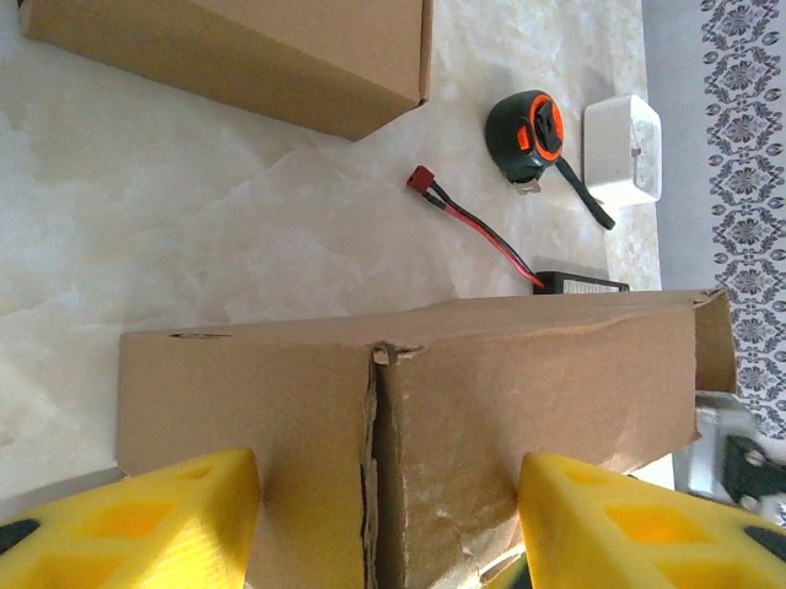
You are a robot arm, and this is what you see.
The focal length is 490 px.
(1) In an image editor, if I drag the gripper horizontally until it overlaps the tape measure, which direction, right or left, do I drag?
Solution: Right
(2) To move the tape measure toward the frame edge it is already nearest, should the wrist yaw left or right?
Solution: Left
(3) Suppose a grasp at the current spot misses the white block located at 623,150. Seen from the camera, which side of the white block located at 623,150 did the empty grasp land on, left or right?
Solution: Left
